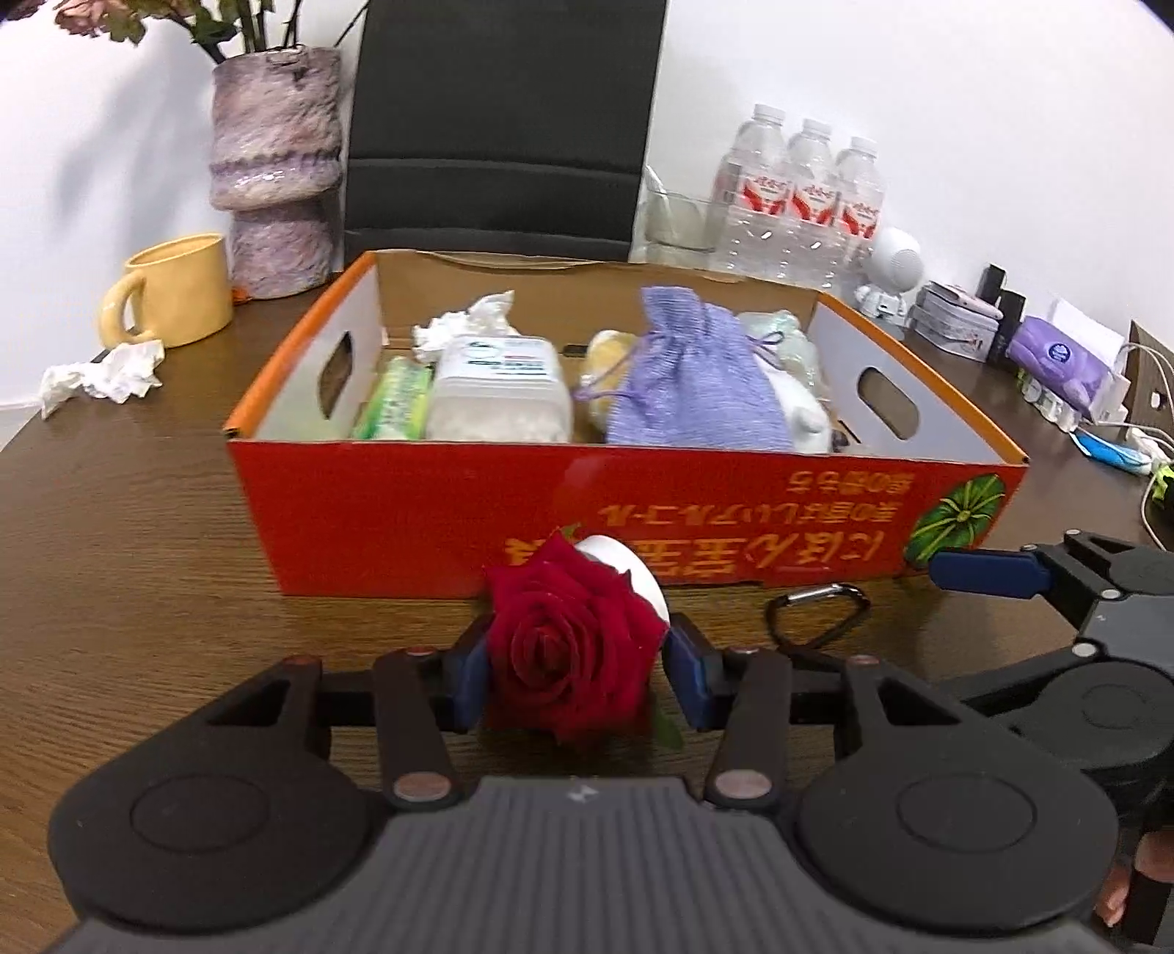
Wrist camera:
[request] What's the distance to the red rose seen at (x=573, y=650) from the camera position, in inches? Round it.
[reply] About 5 in from the camera.
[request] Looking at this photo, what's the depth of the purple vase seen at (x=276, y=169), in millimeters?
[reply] The depth is 353 mm.
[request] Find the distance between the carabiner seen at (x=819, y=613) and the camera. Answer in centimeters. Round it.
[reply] About 21 cm from the camera.
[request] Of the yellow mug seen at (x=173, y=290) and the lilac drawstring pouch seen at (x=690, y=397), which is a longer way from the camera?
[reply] I think the yellow mug.
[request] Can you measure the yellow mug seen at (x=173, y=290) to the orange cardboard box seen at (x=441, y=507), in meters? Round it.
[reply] My estimate is 0.36 m.
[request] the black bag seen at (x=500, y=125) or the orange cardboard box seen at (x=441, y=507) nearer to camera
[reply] Going with the orange cardboard box.
